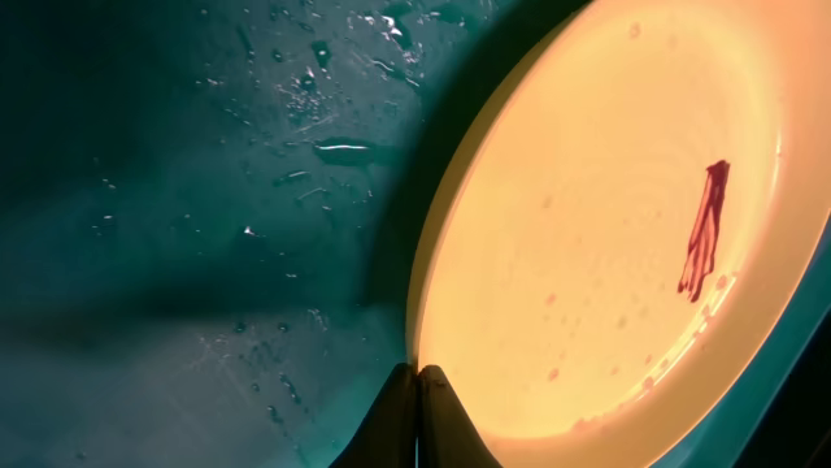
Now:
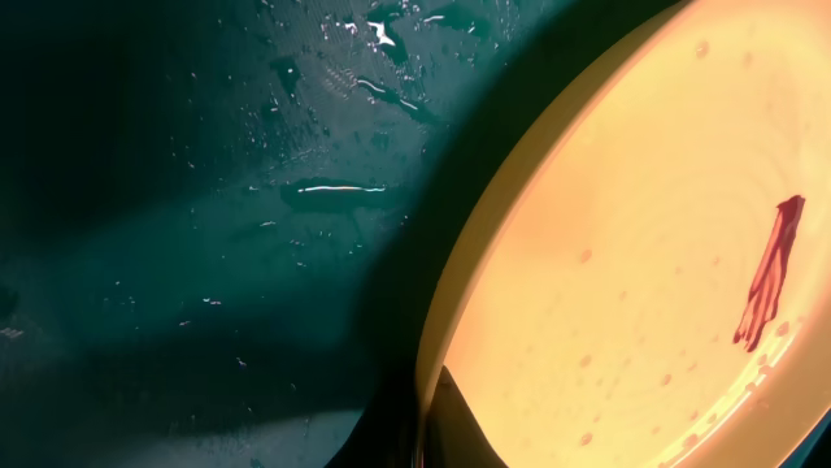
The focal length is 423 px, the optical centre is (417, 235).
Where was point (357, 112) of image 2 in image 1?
[373, 86]
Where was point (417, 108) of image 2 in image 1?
[419, 85]
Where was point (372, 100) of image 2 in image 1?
[384, 77]
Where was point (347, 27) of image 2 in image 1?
[367, 20]
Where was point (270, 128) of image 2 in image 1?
[307, 96]
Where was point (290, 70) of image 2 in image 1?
[322, 52]
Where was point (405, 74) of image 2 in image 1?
[410, 57]
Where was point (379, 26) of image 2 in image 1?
[390, 19]
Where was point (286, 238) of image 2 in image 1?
[315, 185]
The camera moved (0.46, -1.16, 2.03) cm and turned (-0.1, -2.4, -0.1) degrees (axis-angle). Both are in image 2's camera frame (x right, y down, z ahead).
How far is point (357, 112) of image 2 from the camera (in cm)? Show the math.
Match in image 1: (373, 86)
Lens distortion: small
Without the rotation = (373, 86) rotated by (0.1, 2.4, 0.1) degrees = (391, 86)
Parallax in x = 391 − 357 = 34 px
Pixels from centre = 391 − 417 = -26 px
Depth = (focal length × move right − pixels from centre × move ahead) / parallax = (423 × 0.46 − (-26) × 2.03) / 34 = (194.58 − (-52.78)) / 34 = 247.36 / 34 = 7.3 cm
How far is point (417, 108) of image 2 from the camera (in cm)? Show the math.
Match in image 1: (419, 85)
Lens distortion: small
Without the rotation = (419, 85) rotated by (0.1, 2.4, 0.1) degrees = (437, 84)
Parallax in y = 84 − 108 = -24 px
Pixels from centre = 84 − 235 = -151 px
Depth = (focal length × move down − pixels from centre × move ahead) / parallax = (423 × (-1.16) − (-151) × 2.03) / (-24) = (-490.68 − (-306.53)) / (-24) = -184.15 / (-24) = 7.7 cm
